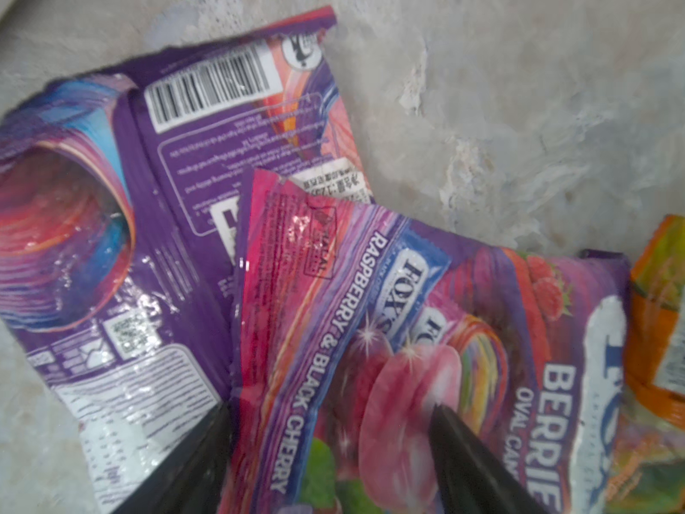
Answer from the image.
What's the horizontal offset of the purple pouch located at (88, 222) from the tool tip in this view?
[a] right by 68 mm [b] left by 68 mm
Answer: b
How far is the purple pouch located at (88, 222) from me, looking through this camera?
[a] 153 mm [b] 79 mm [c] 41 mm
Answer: b
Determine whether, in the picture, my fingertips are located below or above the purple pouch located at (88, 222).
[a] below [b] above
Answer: a
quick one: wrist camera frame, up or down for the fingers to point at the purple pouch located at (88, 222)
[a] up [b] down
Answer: a
